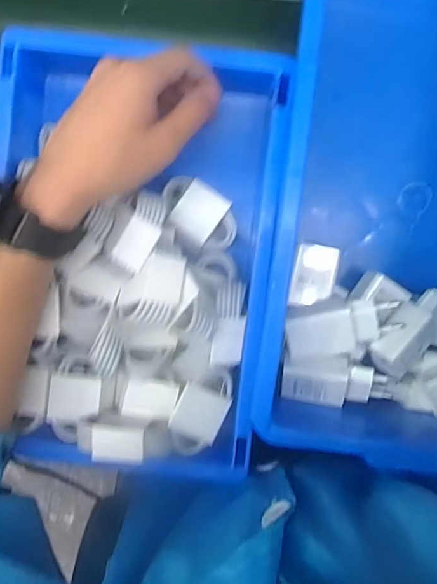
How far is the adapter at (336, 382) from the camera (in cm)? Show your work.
Endpoints: (281, 382), (393, 383)
Real size ≈ 8.5 cm
Size in the image = sqrt((393 - 281)^2 + (383 - 382)^2) = 112 px
Focal length ≈ 470 px
Distance from the camera = focal length * real size / size in the image = 470 * 8.5 / 112 = 35.7 cm
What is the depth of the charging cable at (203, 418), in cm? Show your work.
Endpoints: (223, 371), (188, 455)
Real size ≈ 6.8 cm
Size in the image = sqrt((223 - 188)^2 + (455 - 371)^2) = 91 px
Distance from the camera = focal length * real size / size in the image = 470 * 6.8 / 91 = 35.1 cm
